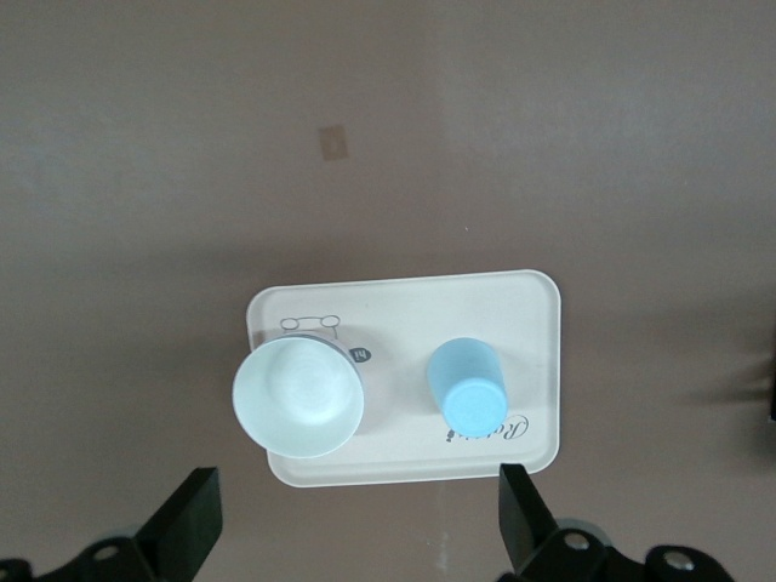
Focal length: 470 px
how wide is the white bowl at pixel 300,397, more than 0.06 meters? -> yes
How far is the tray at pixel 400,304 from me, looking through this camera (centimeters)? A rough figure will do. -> around 46 centimeters
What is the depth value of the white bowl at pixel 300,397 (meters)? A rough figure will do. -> around 0.47 meters
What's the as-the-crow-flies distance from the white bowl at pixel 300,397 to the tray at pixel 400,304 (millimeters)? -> around 136 millimeters
